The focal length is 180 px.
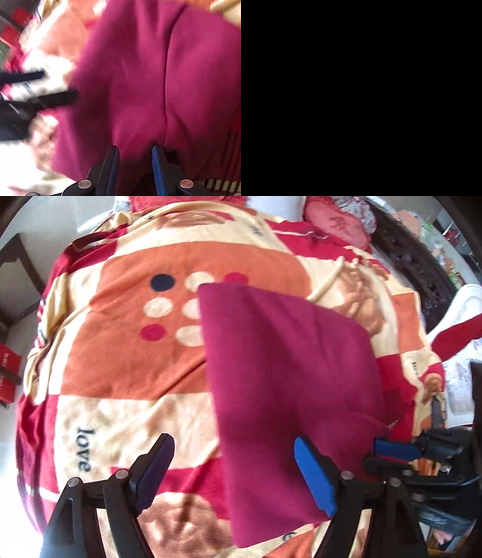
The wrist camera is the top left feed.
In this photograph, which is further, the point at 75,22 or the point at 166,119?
the point at 75,22

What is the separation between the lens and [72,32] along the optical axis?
322mm

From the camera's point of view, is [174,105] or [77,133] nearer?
[174,105]

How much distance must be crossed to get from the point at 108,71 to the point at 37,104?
76mm

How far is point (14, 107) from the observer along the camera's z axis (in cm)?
12.3

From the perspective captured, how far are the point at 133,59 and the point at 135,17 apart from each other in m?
0.055

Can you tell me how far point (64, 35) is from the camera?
32.8 cm

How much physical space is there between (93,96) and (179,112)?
0.082 meters

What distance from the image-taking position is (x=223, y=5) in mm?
177

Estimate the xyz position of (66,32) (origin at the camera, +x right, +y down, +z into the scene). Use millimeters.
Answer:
(-110, -132, 327)

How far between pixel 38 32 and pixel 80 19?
133 mm

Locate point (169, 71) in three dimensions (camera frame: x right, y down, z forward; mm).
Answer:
(41, -22, 145)

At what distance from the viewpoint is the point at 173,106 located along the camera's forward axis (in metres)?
0.135

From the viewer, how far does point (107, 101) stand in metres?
0.167

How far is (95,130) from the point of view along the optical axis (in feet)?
0.527

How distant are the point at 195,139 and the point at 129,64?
92 mm

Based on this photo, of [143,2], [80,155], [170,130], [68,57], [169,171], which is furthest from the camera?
[68,57]

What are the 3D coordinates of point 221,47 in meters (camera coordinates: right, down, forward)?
(0.081, -0.042, 0.123)

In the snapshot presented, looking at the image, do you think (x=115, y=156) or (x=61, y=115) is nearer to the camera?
(x=115, y=156)

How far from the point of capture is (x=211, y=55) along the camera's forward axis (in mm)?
125

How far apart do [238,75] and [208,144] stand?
0.060 metres

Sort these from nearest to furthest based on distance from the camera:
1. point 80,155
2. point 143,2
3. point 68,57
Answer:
point 80,155
point 143,2
point 68,57

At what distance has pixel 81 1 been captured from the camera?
0.335 metres
